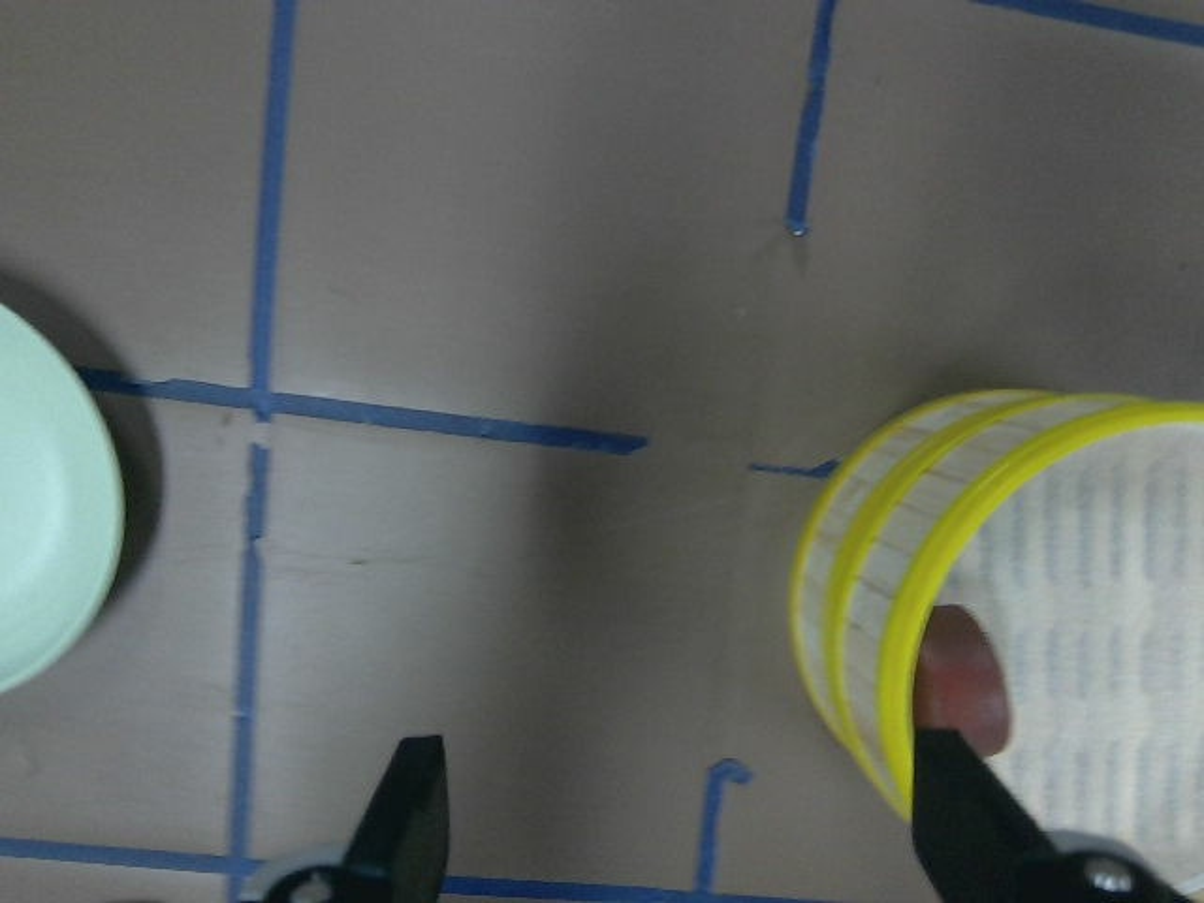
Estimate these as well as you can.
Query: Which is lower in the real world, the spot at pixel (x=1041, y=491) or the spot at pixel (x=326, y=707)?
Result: It's the spot at pixel (x=326, y=707).
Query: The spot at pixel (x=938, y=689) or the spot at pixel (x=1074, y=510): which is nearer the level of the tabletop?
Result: The spot at pixel (x=1074, y=510) is lower.
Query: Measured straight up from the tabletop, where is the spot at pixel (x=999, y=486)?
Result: Its height is 126 millimetres.
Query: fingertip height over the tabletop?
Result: I'd estimate 274 millimetres.
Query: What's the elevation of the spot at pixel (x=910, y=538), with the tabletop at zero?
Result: It's 105 millimetres up.
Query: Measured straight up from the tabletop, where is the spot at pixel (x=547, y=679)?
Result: It's 0 millimetres up.
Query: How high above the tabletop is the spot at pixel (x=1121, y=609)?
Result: Its height is 86 millimetres.
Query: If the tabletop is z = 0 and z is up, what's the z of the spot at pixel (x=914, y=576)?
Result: Its height is 120 millimetres.
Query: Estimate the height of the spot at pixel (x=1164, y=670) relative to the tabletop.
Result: Its height is 86 millimetres.
